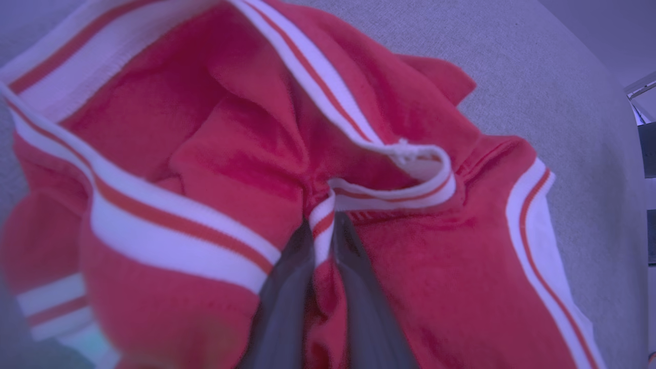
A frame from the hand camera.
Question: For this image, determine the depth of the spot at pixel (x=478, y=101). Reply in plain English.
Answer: Its depth is about 18.0 cm.

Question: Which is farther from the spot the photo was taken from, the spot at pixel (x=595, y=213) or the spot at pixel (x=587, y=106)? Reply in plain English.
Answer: The spot at pixel (x=587, y=106) lies farther out.

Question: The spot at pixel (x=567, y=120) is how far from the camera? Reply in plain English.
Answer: The camera is 21.3 cm from the spot at pixel (x=567, y=120).

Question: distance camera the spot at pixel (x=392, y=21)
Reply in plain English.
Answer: It's roughly 19.6 cm from the lens.

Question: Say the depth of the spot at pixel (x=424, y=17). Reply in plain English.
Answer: About 21.0 cm.

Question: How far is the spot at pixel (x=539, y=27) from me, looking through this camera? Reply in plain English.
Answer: 27.6 cm.

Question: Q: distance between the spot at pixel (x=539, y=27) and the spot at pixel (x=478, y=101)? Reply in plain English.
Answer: About 20.3 cm, straight-line.

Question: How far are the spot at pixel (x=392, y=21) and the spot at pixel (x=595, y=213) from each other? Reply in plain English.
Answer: Somewhere around 21.3 cm.

